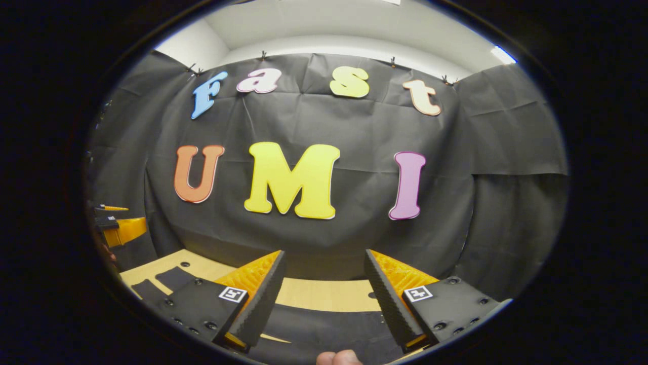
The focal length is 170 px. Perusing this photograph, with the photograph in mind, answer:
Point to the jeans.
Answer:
(329, 329)

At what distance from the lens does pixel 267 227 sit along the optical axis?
570 millimetres

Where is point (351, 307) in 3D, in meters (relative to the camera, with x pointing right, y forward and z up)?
(0.096, 0.432, -0.499)

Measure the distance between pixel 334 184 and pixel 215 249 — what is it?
0.617m

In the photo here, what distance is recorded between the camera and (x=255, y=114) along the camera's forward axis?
59.2cm

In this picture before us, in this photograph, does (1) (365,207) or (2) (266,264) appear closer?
(2) (266,264)

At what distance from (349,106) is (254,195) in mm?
583

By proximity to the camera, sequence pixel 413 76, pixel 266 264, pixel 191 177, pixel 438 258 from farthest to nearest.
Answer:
1. pixel 413 76
2. pixel 438 258
3. pixel 191 177
4. pixel 266 264

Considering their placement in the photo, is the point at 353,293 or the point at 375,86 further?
the point at 375,86

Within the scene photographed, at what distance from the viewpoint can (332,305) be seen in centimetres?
44.3

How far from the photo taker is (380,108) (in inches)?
25.78

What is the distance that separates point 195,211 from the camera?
52.3cm

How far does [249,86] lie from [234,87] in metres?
0.082

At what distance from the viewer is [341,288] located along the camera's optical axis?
1.862 feet

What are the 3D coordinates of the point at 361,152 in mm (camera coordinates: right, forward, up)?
(143, 615, 153)

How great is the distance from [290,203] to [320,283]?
0.432 metres

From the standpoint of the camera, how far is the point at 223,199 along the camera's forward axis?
552 millimetres

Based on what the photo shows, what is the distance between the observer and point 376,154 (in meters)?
0.619
